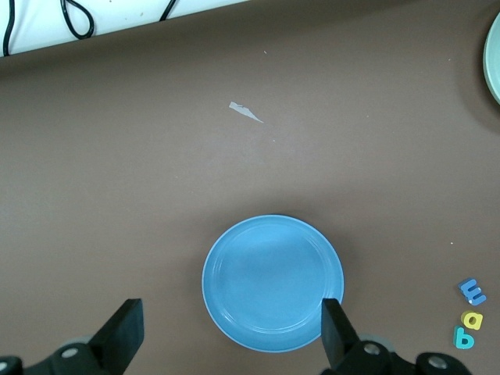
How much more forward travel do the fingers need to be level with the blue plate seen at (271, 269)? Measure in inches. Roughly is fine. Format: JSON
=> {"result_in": 11}
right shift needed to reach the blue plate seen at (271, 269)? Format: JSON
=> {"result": true}
